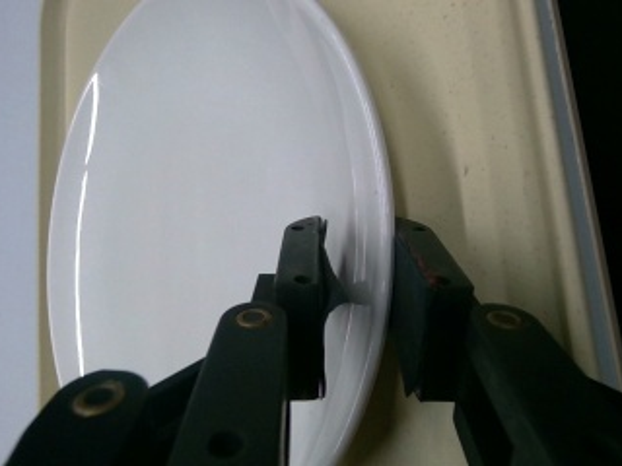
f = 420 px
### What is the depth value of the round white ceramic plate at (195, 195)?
The round white ceramic plate at (195, 195) sits about 174 millimetres away.

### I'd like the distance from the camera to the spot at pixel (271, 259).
137 millimetres, roughly.

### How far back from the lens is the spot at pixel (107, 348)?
The camera is 208 millimetres from the spot at pixel (107, 348).

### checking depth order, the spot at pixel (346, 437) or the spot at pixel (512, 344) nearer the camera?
The spot at pixel (512, 344) is closest.

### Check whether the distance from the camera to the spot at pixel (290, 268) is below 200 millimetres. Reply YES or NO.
YES

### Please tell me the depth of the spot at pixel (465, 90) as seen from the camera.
105 millimetres from the camera.

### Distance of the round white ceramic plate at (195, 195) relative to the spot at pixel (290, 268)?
It's about 104 millimetres.

